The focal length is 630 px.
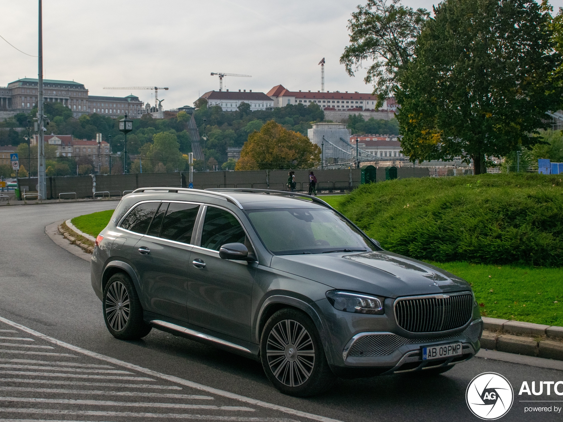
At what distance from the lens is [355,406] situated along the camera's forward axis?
501cm

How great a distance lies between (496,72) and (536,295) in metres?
29.3

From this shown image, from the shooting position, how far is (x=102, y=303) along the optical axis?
7583 millimetres

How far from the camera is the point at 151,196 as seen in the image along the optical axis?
7.36 metres

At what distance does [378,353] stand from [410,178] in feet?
48.3

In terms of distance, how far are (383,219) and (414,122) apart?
2956 centimetres

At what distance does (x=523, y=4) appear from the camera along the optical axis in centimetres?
3597

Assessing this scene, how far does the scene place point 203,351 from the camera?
6732 millimetres

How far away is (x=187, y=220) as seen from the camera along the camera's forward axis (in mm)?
6589

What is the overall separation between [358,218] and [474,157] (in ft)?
84.8

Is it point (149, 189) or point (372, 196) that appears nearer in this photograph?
point (149, 189)

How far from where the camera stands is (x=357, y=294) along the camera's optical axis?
493 cm

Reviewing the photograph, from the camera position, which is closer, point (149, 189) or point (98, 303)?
point (149, 189)

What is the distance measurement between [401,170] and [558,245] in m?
61.0

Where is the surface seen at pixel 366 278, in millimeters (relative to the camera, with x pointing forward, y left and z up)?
(5048, -683, -545)

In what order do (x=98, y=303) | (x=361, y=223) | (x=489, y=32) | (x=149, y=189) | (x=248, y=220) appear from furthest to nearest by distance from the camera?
(x=489, y=32)
(x=361, y=223)
(x=98, y=303)
(x=149, y=189)
(x=248, y=220)

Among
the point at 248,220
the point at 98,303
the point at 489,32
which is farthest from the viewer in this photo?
the point at 489,32

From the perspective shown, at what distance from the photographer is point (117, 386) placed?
535 cm

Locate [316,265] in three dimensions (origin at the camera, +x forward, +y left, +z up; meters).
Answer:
(5.30, -0.30, -0.46)

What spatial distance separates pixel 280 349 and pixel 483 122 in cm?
3335

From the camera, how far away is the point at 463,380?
19.0 ft

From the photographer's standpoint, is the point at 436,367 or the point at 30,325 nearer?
the point at 436,367

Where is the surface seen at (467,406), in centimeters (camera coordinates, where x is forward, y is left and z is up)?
(509, -150, -157)
